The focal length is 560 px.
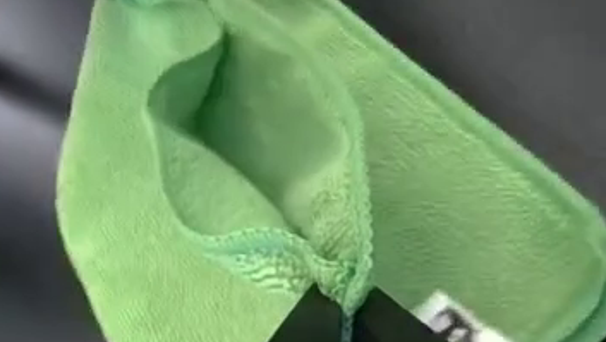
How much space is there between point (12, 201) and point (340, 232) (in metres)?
0.302

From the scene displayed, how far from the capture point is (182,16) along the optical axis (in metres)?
0.193

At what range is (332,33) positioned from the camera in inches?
8.10

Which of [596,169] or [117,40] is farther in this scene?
[117,40]

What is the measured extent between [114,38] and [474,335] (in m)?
0.160

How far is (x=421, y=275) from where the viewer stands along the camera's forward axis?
0.157 metres

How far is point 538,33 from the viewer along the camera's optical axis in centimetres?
16.4

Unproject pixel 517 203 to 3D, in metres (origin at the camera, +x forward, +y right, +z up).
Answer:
(0.150, 0.057, -0.009)

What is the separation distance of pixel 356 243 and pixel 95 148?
0.144 metres

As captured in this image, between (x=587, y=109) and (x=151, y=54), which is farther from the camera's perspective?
(x=151, y=54)

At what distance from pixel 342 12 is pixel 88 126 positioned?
4.28 inches

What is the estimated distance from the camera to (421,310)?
153 mm

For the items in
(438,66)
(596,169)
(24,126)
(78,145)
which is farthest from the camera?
(24,126)

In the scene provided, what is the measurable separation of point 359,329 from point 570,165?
9.2 cm

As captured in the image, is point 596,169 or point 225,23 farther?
point 225,23

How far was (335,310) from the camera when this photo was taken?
0.088 m

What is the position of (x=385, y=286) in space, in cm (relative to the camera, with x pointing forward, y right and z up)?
(16.0, 2.4, -3.3)

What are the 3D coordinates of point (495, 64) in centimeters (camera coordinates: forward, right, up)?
(16.9, 5.7, 3.1)

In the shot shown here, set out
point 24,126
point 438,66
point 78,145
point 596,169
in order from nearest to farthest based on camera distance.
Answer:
point 596,169, point 438,66, point 78,145, point 24,126

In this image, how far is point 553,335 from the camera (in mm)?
134

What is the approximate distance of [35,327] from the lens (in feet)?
0.951

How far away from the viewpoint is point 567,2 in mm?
162
